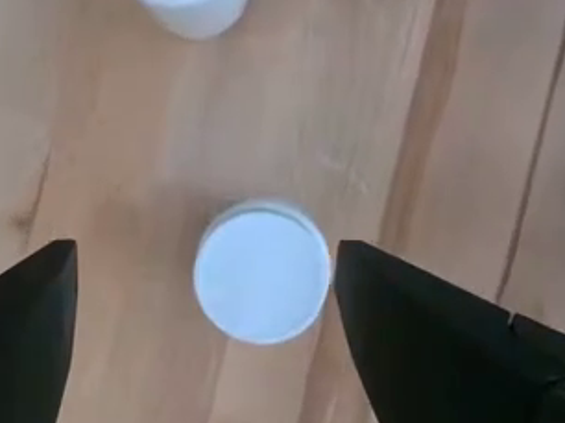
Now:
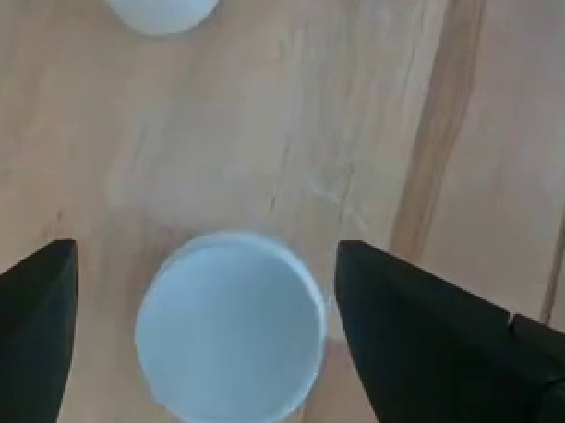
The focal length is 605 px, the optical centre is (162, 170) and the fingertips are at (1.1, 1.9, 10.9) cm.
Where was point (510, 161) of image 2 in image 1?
[484, 136]
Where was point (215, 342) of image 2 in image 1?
[254, 282]
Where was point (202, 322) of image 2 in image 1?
[242, 274]
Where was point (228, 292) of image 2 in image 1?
[260, 251]
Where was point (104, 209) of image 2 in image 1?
[154, 183]
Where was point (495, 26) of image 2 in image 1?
[474, 24]
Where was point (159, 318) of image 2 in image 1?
[210, 271]
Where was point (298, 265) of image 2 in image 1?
[311, 225]
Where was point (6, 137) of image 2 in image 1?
[71, 125]
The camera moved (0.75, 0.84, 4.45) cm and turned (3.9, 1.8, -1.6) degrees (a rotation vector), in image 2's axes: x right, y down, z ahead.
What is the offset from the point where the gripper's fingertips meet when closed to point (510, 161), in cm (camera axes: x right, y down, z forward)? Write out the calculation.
Match in image 1: (484, 136)
Lens distortion: small
Corrected for the turn = (484, 136) rotated by (-3.9, -1.8, 1.6) degrees = (460, 186)
Shift in x = 460 - 510 = -50 px
Pixels from centre = 460 - 162 = 298 px
Depth = (focal length * move right - pixels from centre * move ahead) / shift = (605 * 0.75 - 298 * 4.45) / (-50) = (453.75 - 1326.1) / (-50) = -872.35 / (-50) = 17.4 cm
Right of the camera = (x - centre x) * depth / focal length = (510 - 162) * 17.4 / 605 = 10.0 cm
Down from the camera = (y - centre y) * depth / focal length = (161 - 170) * 17.4 / 605 = -0.3 cm
From the fingertips = (right, down, depth) - fingertips = (10.0, -0.3, 17.4) - (1.1, 1.9, 10.9) = (8.9, -2.2, 6.5) cm
Between the fingers? no
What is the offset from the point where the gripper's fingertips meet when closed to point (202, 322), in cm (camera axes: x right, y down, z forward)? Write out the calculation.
Match in image 1: (242, 274)
Lens distortion: small
Corrected for the turn = (242, 274) rotated by (-3.9, -1.8, 1.6) degrees = (220, 318)
Shift in x = 220 - 202 = 18 px
Pixels from centre = 220 - 162 = 58 px
Depth = (focal length * move right - pixels from centre * move ahead) / shift = (605 * 0.75 - 58 * 4.45) / 18 = (453.75 - 258.1) / 18 = 195.65 / 18 = 10.9 cm
Right of the camera = (x - centre x) * depth / focal length = (202 - 162) * 10.9 / 605 = 0.7 cm
Down from the camera = (y - centre y) * depth / focal length = (322 - 170) * 10.9 / 605 = 2.7 cm
From the fingertips = (right, down, depth) - fingertips = (0.7, 2.7, 10.9) - (1.1, 1.9, 10.9) = (-0.4, 0.8, 0.0) cm
Between the fingers? yes
